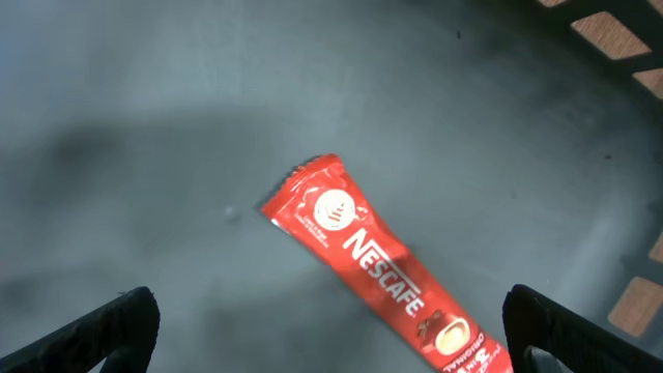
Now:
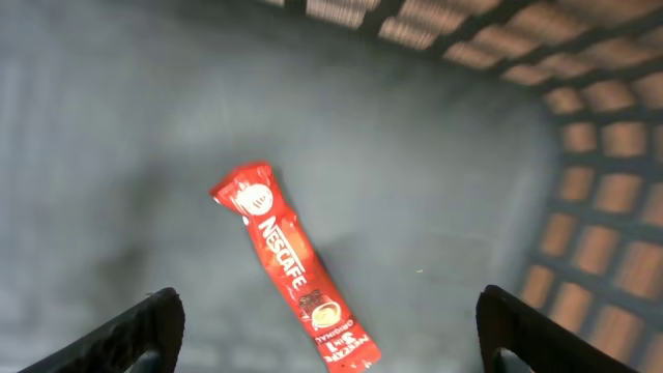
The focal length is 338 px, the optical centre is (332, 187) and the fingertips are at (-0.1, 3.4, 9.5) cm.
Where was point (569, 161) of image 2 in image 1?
out of view
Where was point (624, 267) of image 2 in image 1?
out of view
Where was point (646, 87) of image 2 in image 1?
out of view
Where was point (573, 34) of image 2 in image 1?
out of view
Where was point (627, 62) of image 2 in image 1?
out of view
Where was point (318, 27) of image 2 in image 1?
out of view
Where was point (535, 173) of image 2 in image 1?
[620, 218]
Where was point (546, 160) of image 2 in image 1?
[643, 204]
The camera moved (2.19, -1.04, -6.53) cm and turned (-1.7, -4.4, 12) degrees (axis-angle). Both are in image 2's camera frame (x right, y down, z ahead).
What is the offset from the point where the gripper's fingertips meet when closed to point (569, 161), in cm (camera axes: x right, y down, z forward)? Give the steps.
Same point in image 1: out of view, so can't triangulate
Estimated depth: about 19.7 cm
Right of the camera: about 14.0 cm
Down from the camera: about -1.5 cm
From the fingertips = (right, down, depth) - fingertips = (14.0, -1.5, 19.7) - (-0.1, 3.4, 9.5) = (14.1, -4.9, 10.2) cm
If I closed now, would that point be between the fingertips? no
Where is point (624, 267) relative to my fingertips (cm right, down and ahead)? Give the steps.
Same point in image 1: out of view, so can't triangulate
Estimated depth: about 16.6 cm
Right of the camera: about 14.6 cm
Down from the camera: about 4.0 cm
From the fingertips = (right, down, depth) - fingertips = (14.6, 4.0, 16.6) - (-0.1, 3.4, 9.5) = (14.7, 0.6, 7.1) cm
If I closed now, would that point be between the fingertips? no
